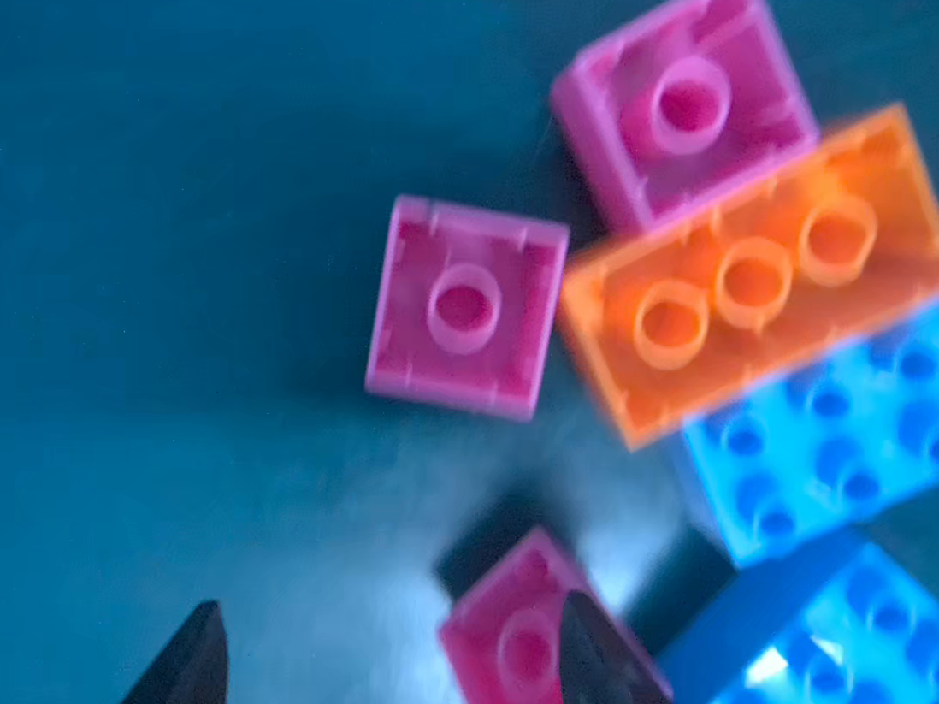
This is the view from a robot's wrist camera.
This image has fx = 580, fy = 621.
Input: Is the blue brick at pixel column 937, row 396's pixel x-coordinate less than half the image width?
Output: No.
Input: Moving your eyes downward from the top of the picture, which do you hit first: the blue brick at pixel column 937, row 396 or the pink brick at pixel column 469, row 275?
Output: The pink brick.
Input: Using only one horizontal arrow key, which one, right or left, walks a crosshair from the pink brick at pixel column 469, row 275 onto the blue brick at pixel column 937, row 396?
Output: Right.
